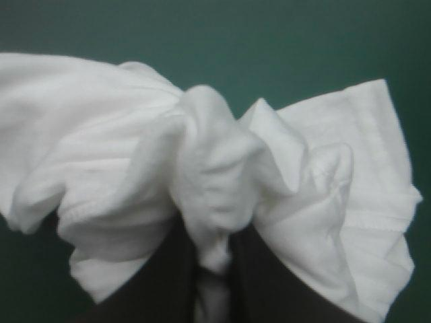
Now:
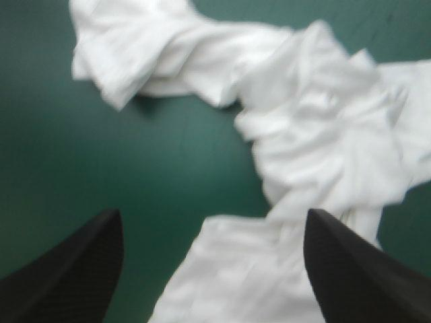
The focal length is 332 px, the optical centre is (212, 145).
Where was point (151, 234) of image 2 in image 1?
out of view
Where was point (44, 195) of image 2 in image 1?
out of view
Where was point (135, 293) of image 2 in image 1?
out of view
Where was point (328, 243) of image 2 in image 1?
on the gripper
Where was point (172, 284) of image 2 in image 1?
out of view
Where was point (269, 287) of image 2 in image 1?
out of view
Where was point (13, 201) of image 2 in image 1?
out of view
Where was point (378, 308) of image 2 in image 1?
on the gripper
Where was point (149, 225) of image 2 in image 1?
out of view
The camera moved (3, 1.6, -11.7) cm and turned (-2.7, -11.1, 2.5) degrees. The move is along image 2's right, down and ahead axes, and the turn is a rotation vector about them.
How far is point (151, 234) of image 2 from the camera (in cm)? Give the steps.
Same point in image 1: out of view, so can't triangulate
Estimated depth ≈ 27.3 cm
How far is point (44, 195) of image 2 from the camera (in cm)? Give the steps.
Same point in image 1: out of view, so can't triangulate
Estimated depth ≈ 28.7 cm
